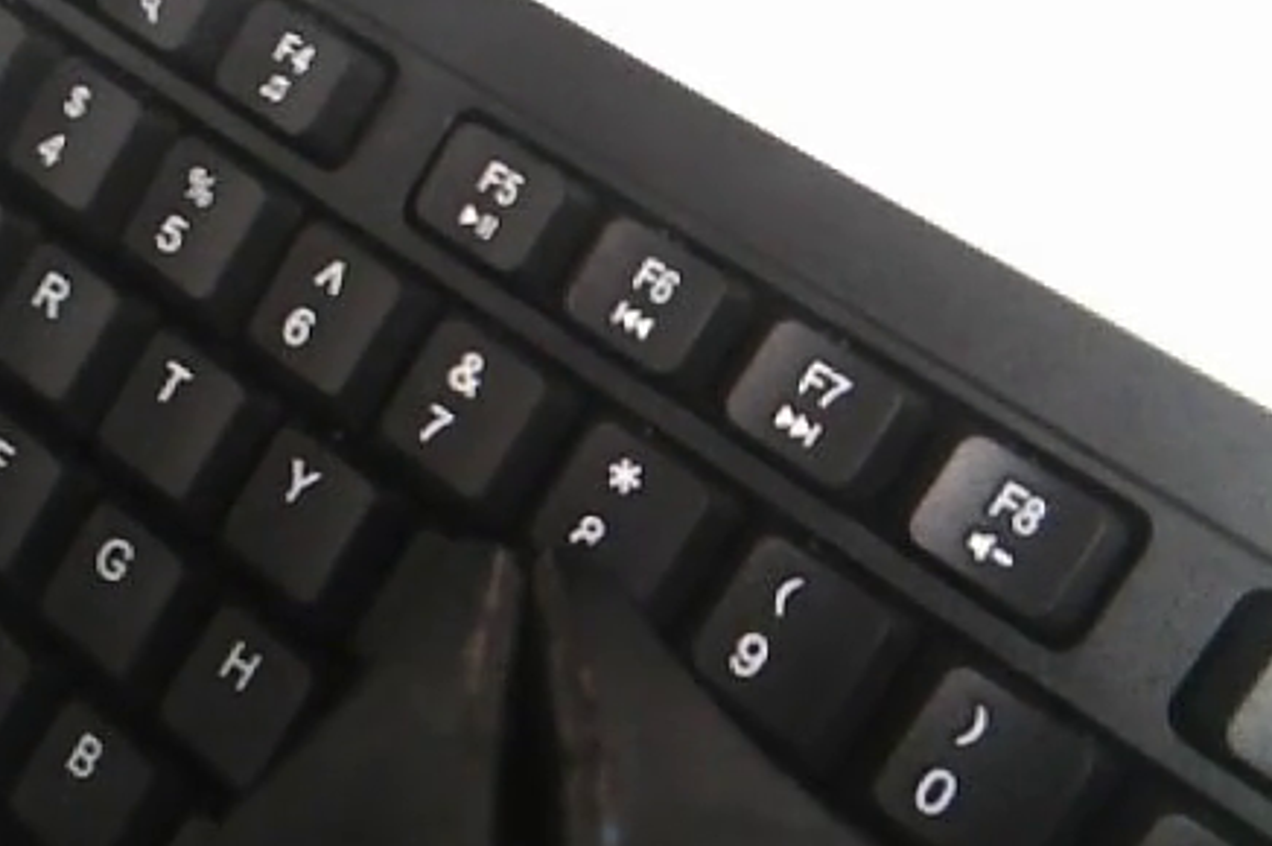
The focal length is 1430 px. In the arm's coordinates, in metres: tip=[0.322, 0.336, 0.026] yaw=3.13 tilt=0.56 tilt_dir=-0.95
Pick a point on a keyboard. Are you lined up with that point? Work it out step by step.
Keyboard: pixel (103, 246)
Going straight down, the gripper lands at: (583, 693)
Offset right in the image ≈ -0.059 m
Offset up in the image ≈ 0.044 m
Image right, in the arm's axes = (cos(yaw), sin(yaw)) = (cos(3.13), sin(3.13)) = (-1.000, 0.012)
Image up, in the arm's axes = (-sin(yaw), cos(yaw)) = (-0.012, -1.000)
Move = offset right * image right + offset up * image up = -0.059 * (-1.000, 0.012) + 0.044 * (-0.012, -1.000) = (0.058, -0.045) m
Goal = tip + move = (0.322, 0.336) + (0.058, -0.045) = (0.380, 0.291) m
Length of the move = sqrt(0.058^2 + (-0.045)^2) = 0.073 m
Lined up (within 0.02 m)? 0.073 >= 0.02, so no
